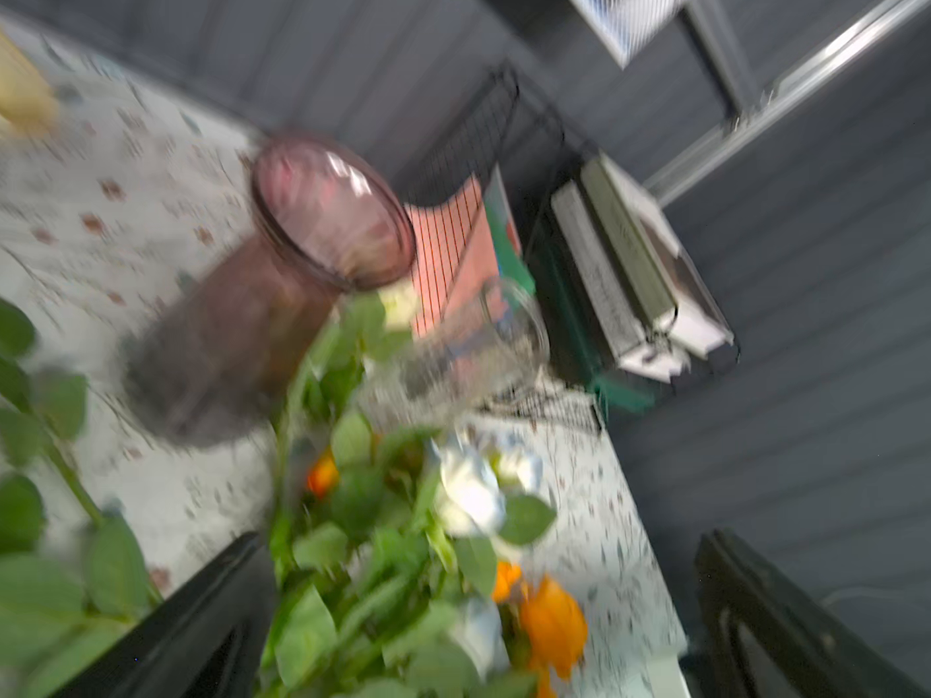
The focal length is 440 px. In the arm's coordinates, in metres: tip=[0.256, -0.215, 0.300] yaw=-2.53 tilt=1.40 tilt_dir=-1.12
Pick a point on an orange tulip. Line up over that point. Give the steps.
Orange tulip: at (549, 613)
Spot straight below the gripper: below the picture
Offset right in the picture ≈ 0.287 m
Offset up in the picture ≈ 0.096 m
Picture right, in the arm's axes = (cos(yaw), sin(yaw)) = (cos(-2.53), sin(-2.53)) = (-0.819, -0.574)
Picture up, in the arm's axes = (-sin(yaw), cos(yaw)) = (0.574, -0.819)
Move = offset right · picture right + offset up · picture up = 0.287 · (-0.819, -0.574) + 0.096 · (0.574, -0.819) = (-0.180, -0.243) m
New position = tip + move = (0.256, -0.215) + (-0.180, -0.243) = (0.076, -0.458) m
Length of the move = √((-0.180)² + (-0.243)²) = 0.302 m
Lined up already (within 0.02 m)? 0.302 ≥ 0.02, so no
